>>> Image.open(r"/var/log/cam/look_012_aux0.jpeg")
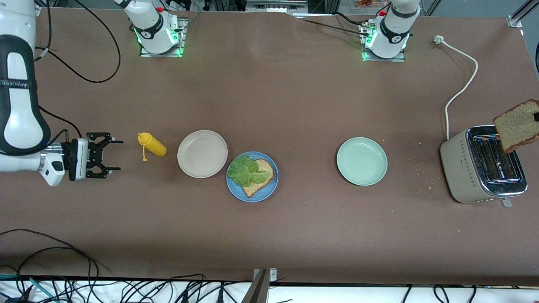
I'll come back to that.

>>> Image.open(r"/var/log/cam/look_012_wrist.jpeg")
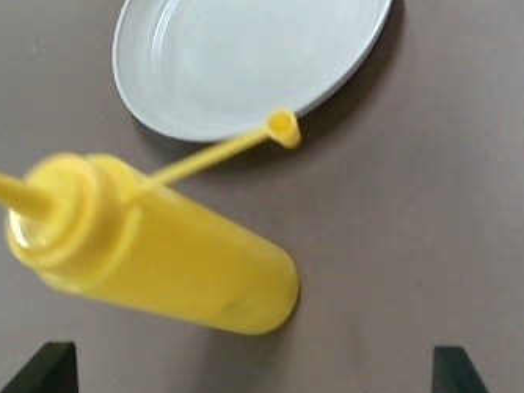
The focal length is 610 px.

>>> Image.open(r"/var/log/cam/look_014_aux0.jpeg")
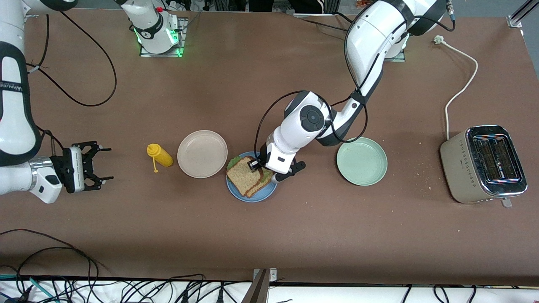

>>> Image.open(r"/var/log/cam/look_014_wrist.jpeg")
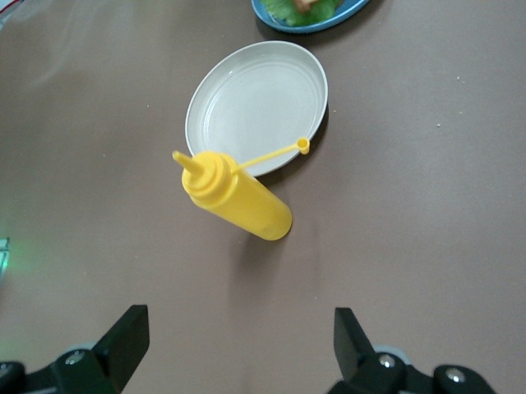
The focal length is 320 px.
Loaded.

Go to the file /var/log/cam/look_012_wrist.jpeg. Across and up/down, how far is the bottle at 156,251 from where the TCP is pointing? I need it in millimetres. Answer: left: 38 mm, up: 16 mm
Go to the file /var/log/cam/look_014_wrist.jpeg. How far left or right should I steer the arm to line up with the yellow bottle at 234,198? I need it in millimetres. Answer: left: 13 mm
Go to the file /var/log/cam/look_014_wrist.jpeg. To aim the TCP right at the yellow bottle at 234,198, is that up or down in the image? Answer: up
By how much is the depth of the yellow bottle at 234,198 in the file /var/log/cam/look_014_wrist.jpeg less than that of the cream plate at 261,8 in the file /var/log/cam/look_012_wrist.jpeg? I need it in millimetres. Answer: 148 mm
